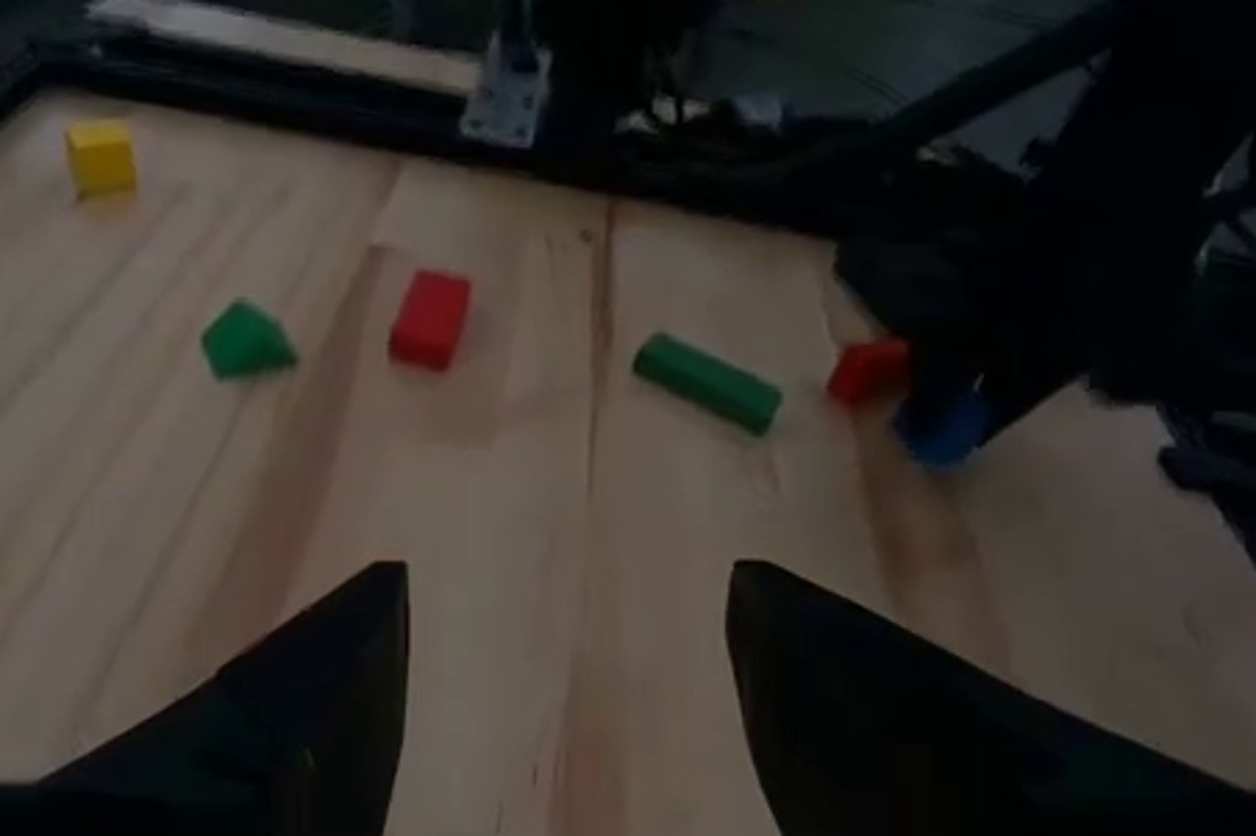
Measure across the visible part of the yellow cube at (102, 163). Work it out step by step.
Actual span ≈ 3.7 cm
Edges: (97, 123), (106, 189)
Span in pixels = √((106 - 97)² + (189 - 123)²) = 67 px
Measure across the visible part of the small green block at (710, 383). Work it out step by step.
Actual span ≈ 7.4 cm
Edges: (643, 349), (774, 415)
Span in pixels = √((774 - 643)² + (415 - 349)²) = 147 px
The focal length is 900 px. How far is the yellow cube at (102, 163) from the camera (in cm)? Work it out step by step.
Depth = focal length × actual span / span in pixels = 900 × 3.7 / 67 = 49.7 cm
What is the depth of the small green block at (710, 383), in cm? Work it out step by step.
Depth = focal length × actual span / span in pixels = 900 × 7.4 / 147 = 45.3 cm
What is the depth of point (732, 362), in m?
0.497
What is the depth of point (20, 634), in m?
0.315
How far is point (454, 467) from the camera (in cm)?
40.7
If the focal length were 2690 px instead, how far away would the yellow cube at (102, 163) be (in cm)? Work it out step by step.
Depth = focal length × actual span / span in pixels = 2690 × 3.7 / 67 = 148.6 cm
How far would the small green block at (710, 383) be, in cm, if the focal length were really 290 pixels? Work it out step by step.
Depth = focal length × actual span / span in pixels = 290 × 7.4 / 147 = 14.6 cm
